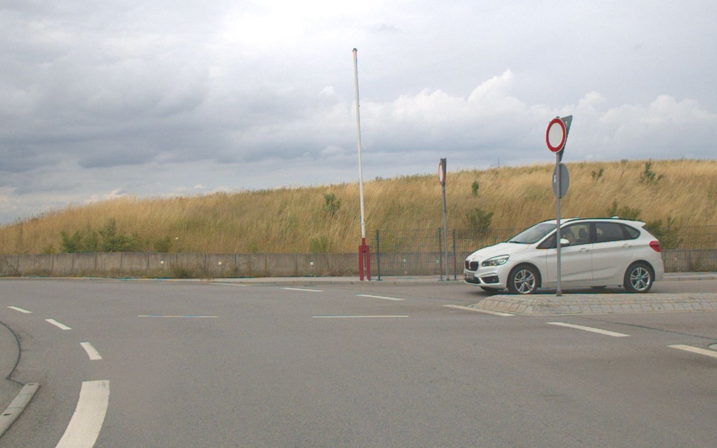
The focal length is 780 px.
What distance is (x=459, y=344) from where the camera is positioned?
32.1 feet

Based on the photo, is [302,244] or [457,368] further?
[302,244]

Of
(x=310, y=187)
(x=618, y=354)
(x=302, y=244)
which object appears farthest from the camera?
(x=310, y=187)

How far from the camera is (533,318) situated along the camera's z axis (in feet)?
41.1

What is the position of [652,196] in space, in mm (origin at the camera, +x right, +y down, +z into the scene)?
(13665, -1209, 36460)

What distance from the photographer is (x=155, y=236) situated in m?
30.8

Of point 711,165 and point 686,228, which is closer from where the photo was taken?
point 686,228

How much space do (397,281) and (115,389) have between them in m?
15.1

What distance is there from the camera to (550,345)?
31.0 feet

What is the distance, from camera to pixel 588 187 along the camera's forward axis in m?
39.6

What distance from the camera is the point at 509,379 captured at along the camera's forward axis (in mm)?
7591

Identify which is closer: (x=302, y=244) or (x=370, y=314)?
(x=370, y=314)

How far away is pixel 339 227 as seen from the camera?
29.8 meters

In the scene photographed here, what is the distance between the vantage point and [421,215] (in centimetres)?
3283

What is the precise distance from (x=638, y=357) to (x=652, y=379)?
118 centimetres

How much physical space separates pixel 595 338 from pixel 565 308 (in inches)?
116

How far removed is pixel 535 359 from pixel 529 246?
7833mm

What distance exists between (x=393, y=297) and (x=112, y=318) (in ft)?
20.0

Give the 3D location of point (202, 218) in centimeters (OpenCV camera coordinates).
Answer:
(-650, -22, 3209)

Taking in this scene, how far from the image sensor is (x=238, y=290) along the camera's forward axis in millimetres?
19416

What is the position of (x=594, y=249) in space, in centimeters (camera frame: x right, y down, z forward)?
(494, 52, 1641)

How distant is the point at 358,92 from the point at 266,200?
15.5 metres

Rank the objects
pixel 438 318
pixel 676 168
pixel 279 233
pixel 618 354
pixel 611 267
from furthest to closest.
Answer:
pixel 676 168, pixel 279 233, pixel 611 267, pixel 438 318, pixel 618 354
